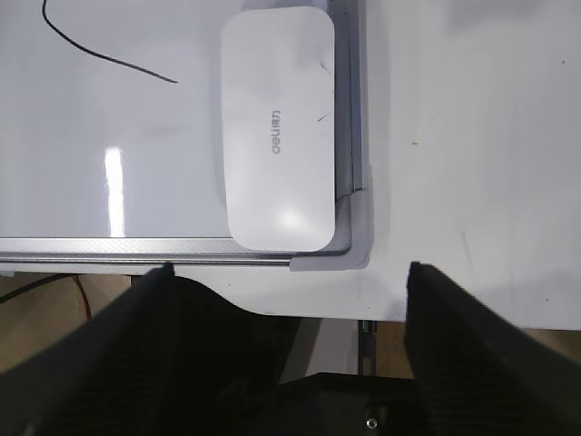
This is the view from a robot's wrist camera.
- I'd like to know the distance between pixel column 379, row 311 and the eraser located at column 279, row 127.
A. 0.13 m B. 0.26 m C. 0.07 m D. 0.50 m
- A
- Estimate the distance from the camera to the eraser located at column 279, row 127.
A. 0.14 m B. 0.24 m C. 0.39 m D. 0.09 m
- B
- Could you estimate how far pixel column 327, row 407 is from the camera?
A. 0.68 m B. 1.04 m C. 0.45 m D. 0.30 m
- D
